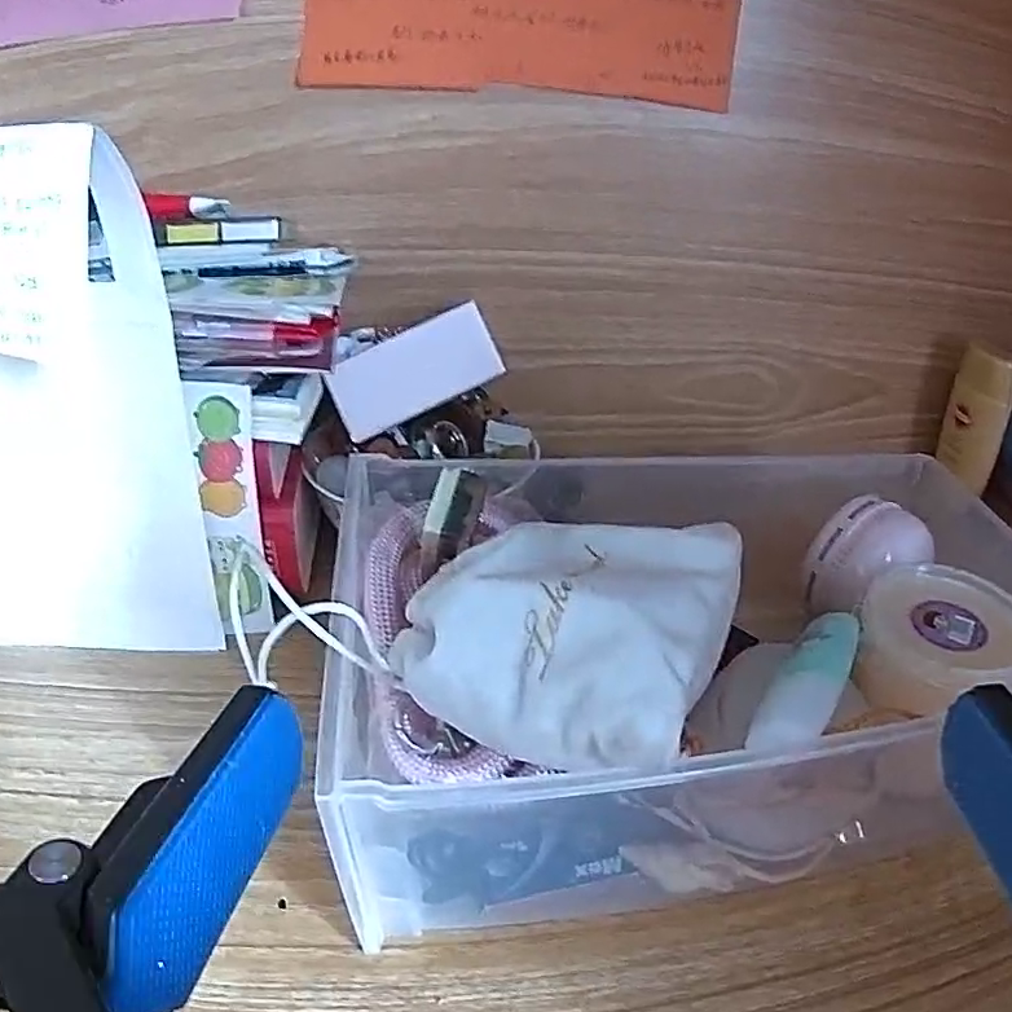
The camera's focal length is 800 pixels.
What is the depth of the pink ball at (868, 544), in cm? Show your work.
Physical size ≈ 5.6 cm
Edges: (804, 584), (915, 515)
Apparent size = √((915 - 804)² + (584 - 515)²) = 131 px
Depth = focal length · physical size / apparent size = 800 · 5.6 / 131 = 34.2 cm
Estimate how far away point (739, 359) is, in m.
0.440
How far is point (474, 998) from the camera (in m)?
0.186
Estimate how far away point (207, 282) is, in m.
0.267
